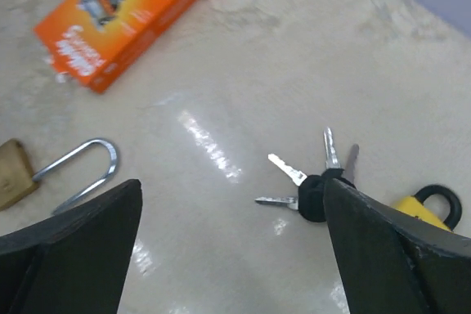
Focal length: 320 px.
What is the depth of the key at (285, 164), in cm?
27.2
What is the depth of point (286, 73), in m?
0.295
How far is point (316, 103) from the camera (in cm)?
28.3
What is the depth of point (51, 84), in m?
0.338
